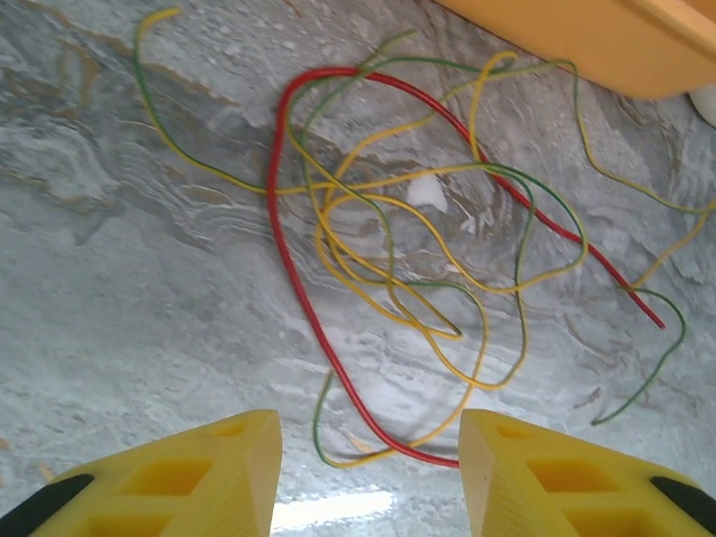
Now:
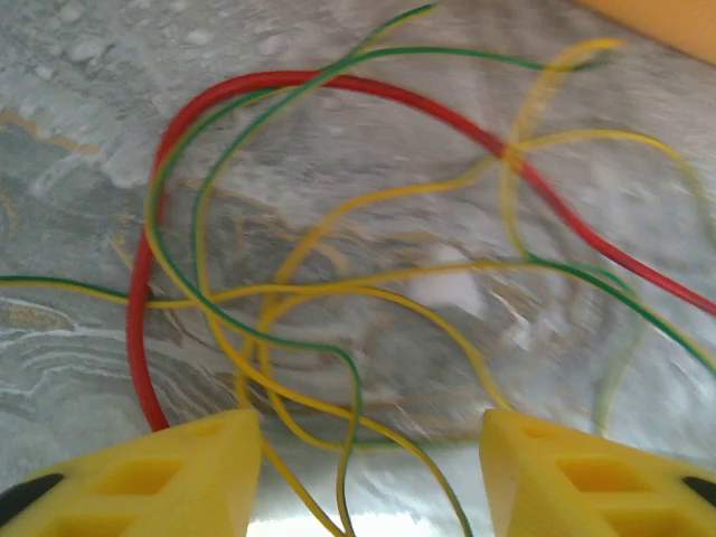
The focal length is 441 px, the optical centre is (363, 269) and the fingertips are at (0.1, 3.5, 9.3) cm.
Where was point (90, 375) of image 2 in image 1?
[241, 231]
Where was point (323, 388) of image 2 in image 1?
[363, 246]
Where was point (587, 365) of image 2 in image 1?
[509, 246]
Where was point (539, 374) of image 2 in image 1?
[481, 249]
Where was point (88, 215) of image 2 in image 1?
[237, 141]
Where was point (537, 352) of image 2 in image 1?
[479, 236]
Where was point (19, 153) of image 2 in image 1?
[201, 105]
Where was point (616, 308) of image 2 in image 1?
[522, 211]
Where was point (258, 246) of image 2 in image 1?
[325, 163]
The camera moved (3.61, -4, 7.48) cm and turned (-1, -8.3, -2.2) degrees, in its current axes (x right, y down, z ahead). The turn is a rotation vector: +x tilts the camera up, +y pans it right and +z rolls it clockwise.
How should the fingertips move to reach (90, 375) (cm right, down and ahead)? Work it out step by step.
In image 1: (241, 231)
Lens distortion: small
Corrected for the turn = (241, 231) rotated by (1, 8.3, 2.2) degrees = (309, 221)
Shift in x = 309 - 90 = 219 px
Pixels from centre = 309 - 363 = -54 px
Depth = (focal length × move right - pixels from centre × move ahead) / shift = (441 × 3.61 - (-54) × 7.48) / 219 = (1592.01 - (-403.92)) / 219 = 1995.93 / 219 = 9.1 cm
Right of the camera = (x - centre x) × depth / focal length = (90 - 363) × 9.1 / 441 = -5.6 cm
Down from the camera = (y - centre y) × depth / focal length = (375 - 269) × 9.1 / 441 = 2.2 cm
Offset = (right, down, depth) - fingertips = (-5.6, 2.2, 9.1) - (0.1, 3.5, 9.3) = (-5.7, -1.3, -0.2) cm
If I closed now, would that point be between the fingertips? no
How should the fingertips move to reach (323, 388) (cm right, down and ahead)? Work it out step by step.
In image 1: (363, 246)
Lens distortion: small
Corrected for the turn = (363, 246) rotated by (1, 8.3, 2.2) degrees = (428, 239)
Shift in y = 239 - 388 = -149 px
Pixels from centre = 239 - 269 = -30 px
Depth = (focal length × move down - pixels from centre × move ahead) / shift = (441 × (-4) - (-30) × 7.48) / (-149) = (-1764 - (-224.4)) / (-149) = -1539.6 / (-149) = 10.3 cm
Right of the camera = (x - centre x) × depth / focal length = (323 - 363) × 10.3 / 441 = -0.9 cm
Down from the camera = (y - centre y) × depth / focal length = (388 - 269) × 10.3 / 441 = 2.8 cm
Offset = (right, down, depth) - fingertips = (-0.9, 2.8, 10.3) - (0.1, 3.5, 9.3) = (-1.0, -0.7, 1.0) cm
If I closed now, would that point be between the fingertips? maybe
